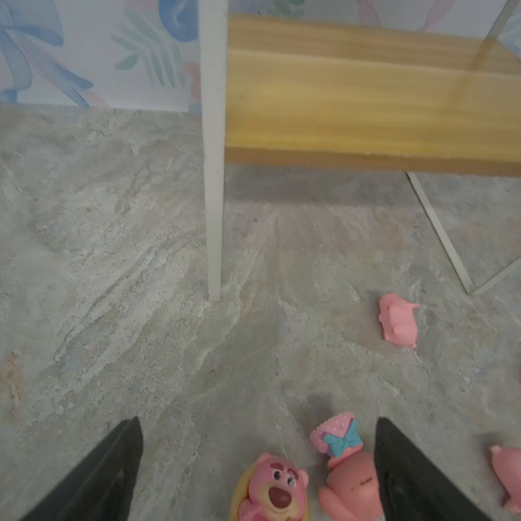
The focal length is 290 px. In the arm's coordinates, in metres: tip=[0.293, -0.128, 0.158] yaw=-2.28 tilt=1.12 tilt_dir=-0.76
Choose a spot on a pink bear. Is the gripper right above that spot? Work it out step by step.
Pink bear: pixel (271, 492)
Where the gripper would land: (236, 469)
Gap right in the image ≈ 0.021 m
Gap up in the image ≈ -0.014 m
Image right, in the arm's axes = (cos(yaw), sin(yaw)) = (cos(-2.28), sin(-2.28)) = (-0.651, -0.759)
Image up, in the arm's axes = (-sin(yaw), cos(yaw)) = (0.759, -0.651)
Move = gap right · image right + gap up · image up = 0.021 · (-0.651, -0.759) + (-0.014) · (0.759, -0.651) = (-0.024, -0.007) m
Target = tip + move = (0.293, -0.128) + (-0.024, -0.007) = (0.269, -0.135) m
Length of the move = √((-0.024)² + (-0.007)²) = 0.025 m
Lined up (within 0.02 m)? 0.025 ≥ 0.02, so no
